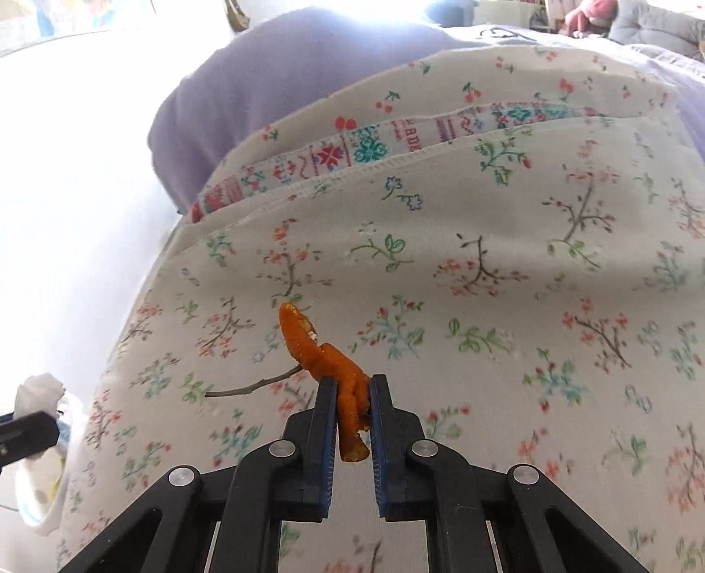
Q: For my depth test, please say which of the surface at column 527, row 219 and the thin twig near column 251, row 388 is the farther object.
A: The thin twig near column 251, row 388.
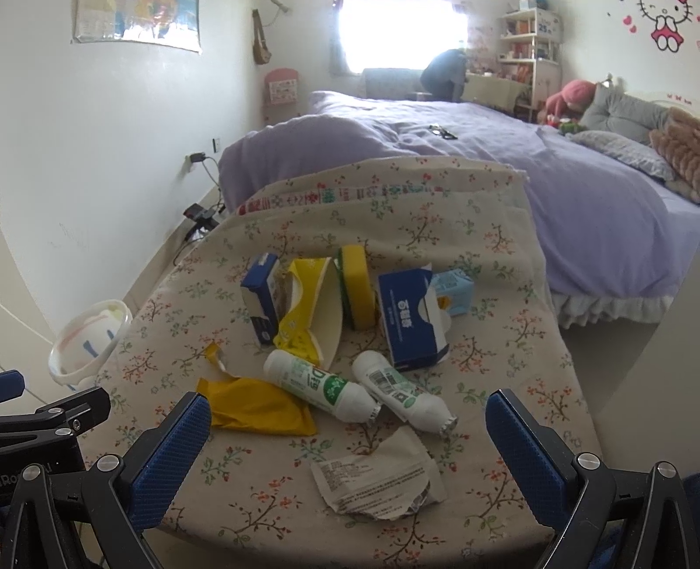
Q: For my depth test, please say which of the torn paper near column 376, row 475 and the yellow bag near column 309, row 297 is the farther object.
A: The yellow bag.
